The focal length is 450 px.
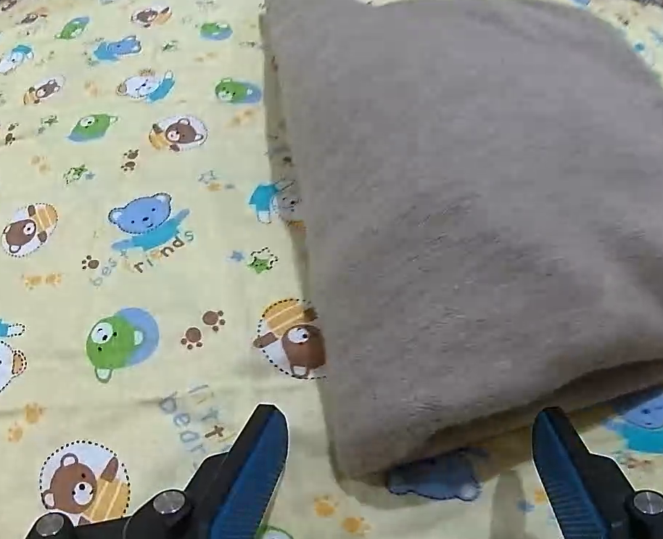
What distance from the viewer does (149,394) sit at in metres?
0.13

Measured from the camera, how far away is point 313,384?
0.13 meters

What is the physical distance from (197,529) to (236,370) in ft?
0.22

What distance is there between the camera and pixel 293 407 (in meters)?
0.13

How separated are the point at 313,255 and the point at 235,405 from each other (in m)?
0.05

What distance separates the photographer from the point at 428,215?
0.415 ft

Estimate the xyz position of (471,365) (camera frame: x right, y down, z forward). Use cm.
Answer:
(3.4, 2.4, 10.5)

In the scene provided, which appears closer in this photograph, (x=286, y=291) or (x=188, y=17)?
(x=286, y=291)

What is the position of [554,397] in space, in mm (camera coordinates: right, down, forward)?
(63, 37, 112)

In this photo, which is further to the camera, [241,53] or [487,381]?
[241,53]

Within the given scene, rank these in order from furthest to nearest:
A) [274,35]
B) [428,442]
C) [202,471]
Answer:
1. [274,35]
2. [428,442]
3. [202,471]

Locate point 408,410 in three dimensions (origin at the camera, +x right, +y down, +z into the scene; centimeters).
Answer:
(1.8, 3.4, 10.4)

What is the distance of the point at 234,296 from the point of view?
0.15 m

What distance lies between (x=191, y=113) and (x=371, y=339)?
15.4cm

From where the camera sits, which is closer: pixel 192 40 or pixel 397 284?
pixel 397 284

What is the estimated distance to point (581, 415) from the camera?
11.8cm

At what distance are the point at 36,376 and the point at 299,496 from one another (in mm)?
96

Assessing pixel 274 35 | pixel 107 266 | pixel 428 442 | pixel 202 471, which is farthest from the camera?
pixel 274 35

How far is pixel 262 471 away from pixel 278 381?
1.55 inches

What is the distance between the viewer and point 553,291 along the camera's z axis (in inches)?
4.27

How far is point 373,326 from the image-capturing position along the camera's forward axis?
120 millimetres

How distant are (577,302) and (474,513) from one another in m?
0.07

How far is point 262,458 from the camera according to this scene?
0.10 m
